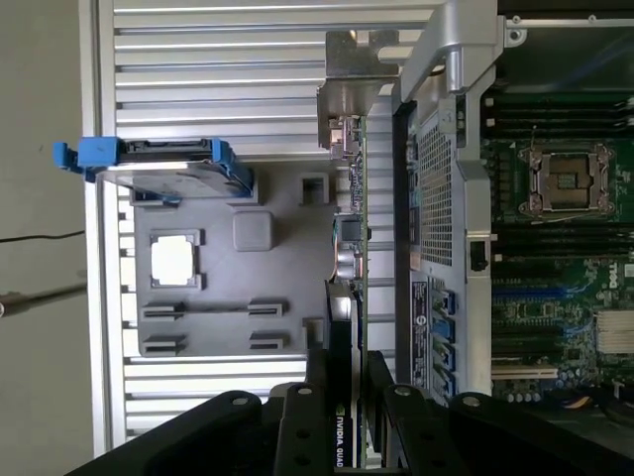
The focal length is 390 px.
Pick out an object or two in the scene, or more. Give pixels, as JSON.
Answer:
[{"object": "gpu", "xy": [349, 249]}]

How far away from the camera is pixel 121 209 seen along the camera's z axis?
422mm

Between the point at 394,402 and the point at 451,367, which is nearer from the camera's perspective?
the point at 394,402

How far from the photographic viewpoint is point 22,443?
4.093 feet

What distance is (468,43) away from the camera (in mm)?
253

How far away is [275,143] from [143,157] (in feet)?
0.581

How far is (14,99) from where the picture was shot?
123.8cm

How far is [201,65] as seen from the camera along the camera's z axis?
42.0 cm

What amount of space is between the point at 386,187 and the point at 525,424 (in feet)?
1.129

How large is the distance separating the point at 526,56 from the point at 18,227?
147.8cm

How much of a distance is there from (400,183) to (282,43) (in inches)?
7.81

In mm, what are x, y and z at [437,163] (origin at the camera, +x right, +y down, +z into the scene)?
(95, -63, 311)

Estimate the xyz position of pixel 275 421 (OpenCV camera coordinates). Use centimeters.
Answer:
(-1.1, 4.8, 10.4)

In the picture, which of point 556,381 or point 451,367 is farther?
point 556,381

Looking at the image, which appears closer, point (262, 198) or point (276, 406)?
point (276, 406)

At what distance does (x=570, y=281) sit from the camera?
0.405 metres

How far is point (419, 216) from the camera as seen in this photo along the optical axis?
1.197ft

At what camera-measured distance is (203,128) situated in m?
0.421
